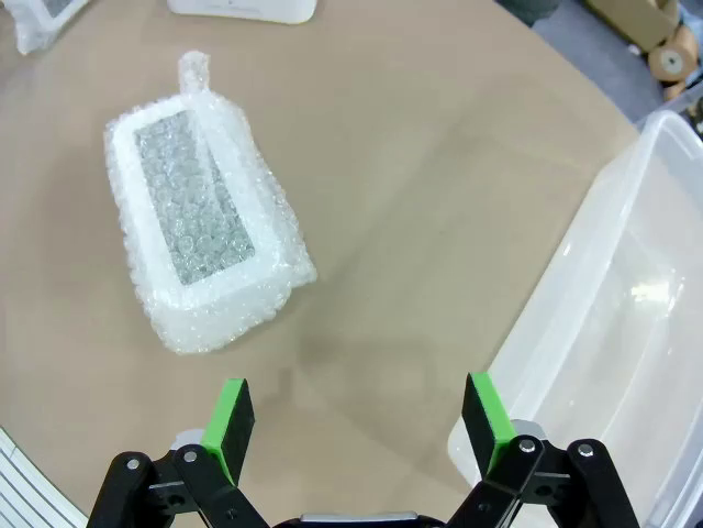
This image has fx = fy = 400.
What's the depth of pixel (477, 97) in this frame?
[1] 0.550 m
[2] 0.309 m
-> 2
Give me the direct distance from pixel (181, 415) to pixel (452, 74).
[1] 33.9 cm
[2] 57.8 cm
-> 1
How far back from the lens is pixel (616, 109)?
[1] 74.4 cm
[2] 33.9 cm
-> 2
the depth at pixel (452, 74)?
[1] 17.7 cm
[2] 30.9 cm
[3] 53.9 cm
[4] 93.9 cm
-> 2
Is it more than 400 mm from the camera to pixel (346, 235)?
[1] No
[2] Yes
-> 1
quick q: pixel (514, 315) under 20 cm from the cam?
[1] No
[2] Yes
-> 1
